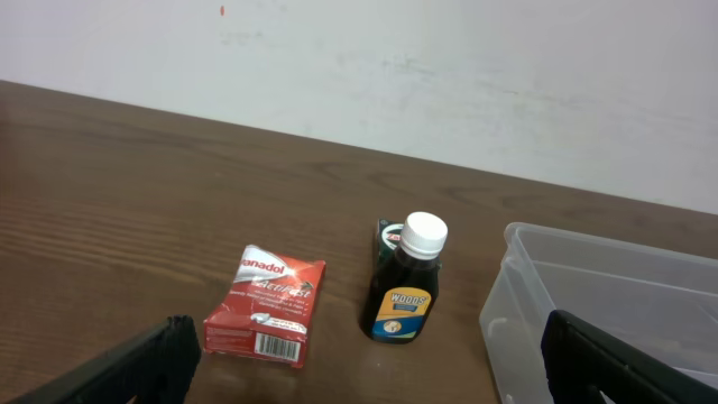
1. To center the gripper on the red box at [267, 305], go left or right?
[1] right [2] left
2
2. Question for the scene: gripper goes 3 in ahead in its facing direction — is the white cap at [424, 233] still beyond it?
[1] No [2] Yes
2
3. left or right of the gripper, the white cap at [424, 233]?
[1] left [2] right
2
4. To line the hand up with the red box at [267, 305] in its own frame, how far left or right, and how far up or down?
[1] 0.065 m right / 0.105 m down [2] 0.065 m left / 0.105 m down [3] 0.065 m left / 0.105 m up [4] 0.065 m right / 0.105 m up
2
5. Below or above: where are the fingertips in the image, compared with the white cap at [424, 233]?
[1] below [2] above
1
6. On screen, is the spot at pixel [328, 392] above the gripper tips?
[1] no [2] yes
1
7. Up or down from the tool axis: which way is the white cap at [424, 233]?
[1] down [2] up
1
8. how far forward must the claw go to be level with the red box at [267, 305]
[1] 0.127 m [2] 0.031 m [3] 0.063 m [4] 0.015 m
1
